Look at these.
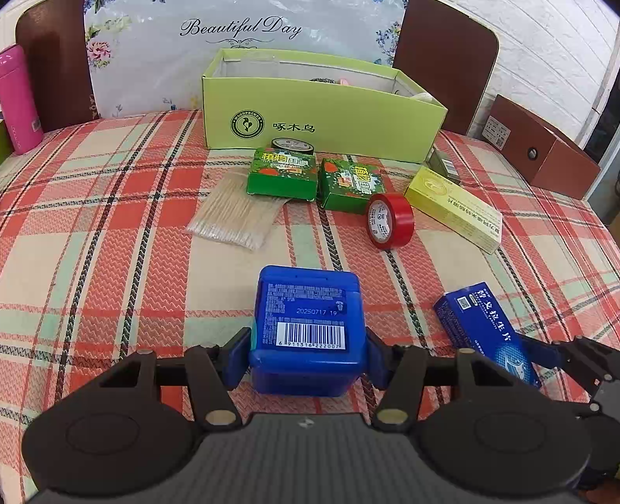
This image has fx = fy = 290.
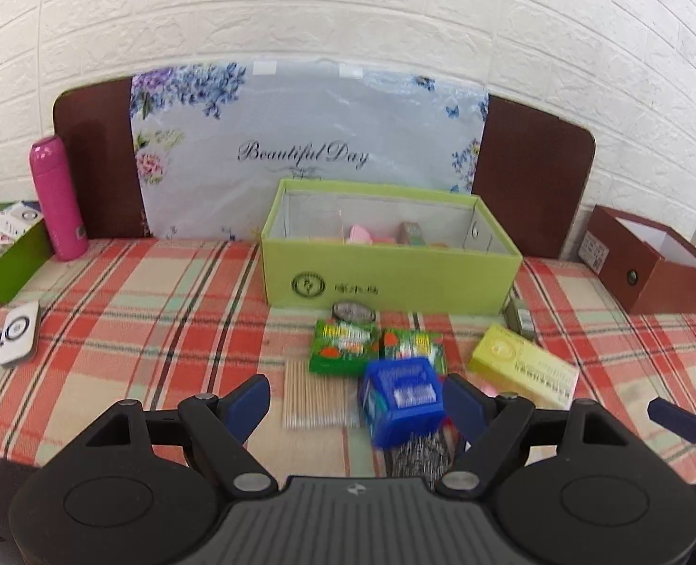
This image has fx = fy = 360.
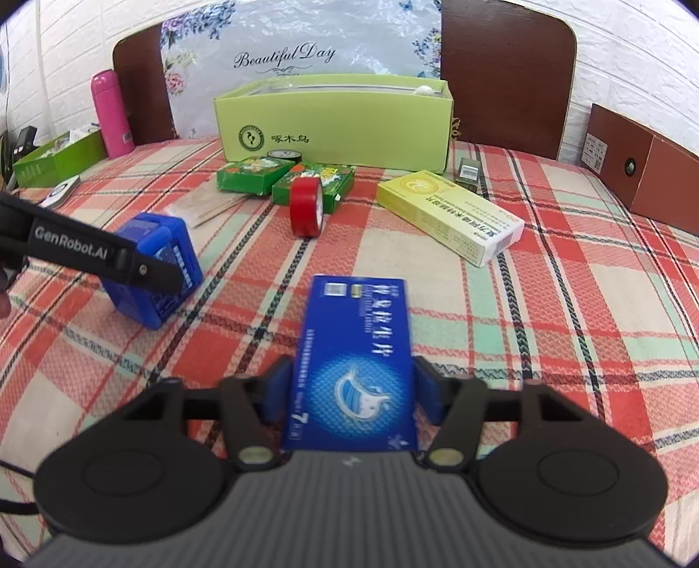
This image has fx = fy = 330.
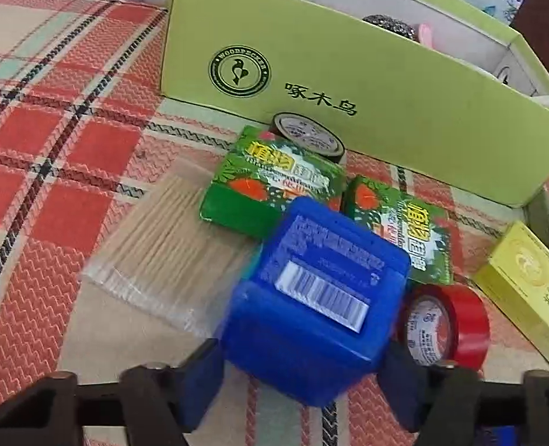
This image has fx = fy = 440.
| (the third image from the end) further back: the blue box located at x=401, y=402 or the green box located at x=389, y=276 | green box |
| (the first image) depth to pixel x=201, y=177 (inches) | 10.5 |
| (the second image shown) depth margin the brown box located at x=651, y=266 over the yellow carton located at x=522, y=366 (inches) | 2.2 |
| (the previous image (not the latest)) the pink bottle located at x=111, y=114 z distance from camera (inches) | 17.6 |
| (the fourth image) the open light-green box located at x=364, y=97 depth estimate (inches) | 9.6 |
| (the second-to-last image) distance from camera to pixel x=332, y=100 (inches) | 11.9 |
